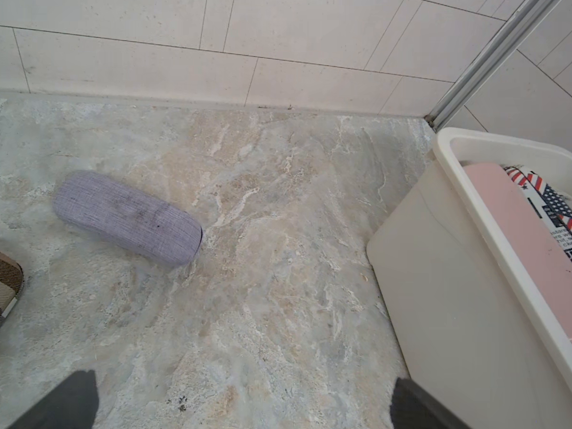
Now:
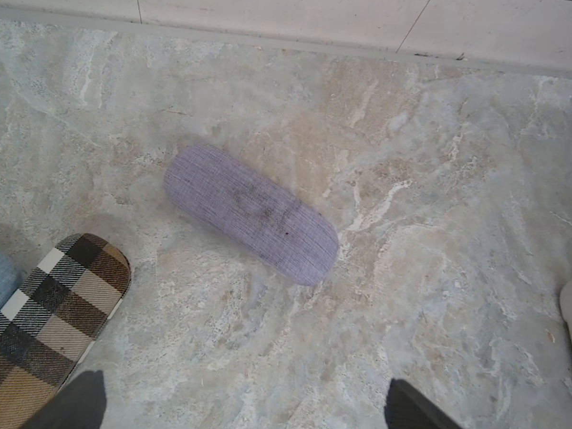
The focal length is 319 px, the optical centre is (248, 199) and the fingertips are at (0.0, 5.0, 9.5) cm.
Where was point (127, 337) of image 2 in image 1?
[22, 333]
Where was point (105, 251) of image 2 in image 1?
out of view
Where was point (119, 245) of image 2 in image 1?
[11, 257]
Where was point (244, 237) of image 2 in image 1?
[124, 233]
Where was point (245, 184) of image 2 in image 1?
[122, 196]
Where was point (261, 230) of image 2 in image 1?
[137, 226]
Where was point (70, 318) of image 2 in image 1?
out of view
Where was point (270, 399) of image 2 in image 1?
[157, 359]
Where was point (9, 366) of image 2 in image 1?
out of view
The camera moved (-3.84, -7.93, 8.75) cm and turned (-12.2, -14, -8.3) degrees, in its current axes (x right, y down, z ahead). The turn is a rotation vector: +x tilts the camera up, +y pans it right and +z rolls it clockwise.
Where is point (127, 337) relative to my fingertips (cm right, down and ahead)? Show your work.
Match in image 1: (22, 333)
Lens distortion: small
Corrected for the turn = (22, 333) rotated by (12.2, 14, 8.3) degrees = (122, 225)
Parallax in y = 225 - 337 = -112 px
Pixels from centre = 225 - 199 = 26 px
Depth = (focal length × move down - pixels from centre × move ahead) / parallax = (319 × (-7.93) - 26 × 8.75) / (-112) = (-2529.67 - 227.5) / (-112) = -2757.17 / (-112) = 24.6 cm
Right of the camera ≈ -9.3 cm
Down from the camera ≈ 9.9 cm
Offset = (right, down, depth) - fingertips = (-9.3, 9.9, 24.6) - (0.0, 5.0, 9.5) = (-9.3, 4.9, 15.1) cm
Between the fingers? no
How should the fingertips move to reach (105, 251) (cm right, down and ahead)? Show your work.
Match in image 1: out of view, so can't triangulate
Depth ≈ 23.4 cm
Right of the camera ≈ -10.5 cm
Down from the camera ≈ 3.6 cm
Offset = (right, down, depth) - fingertips = (-10.5, 3.6, 23.4) - (0.0, 5.0, 9.5) = (-10.5, -1.4, 13.9) cm
Between the fingers? no
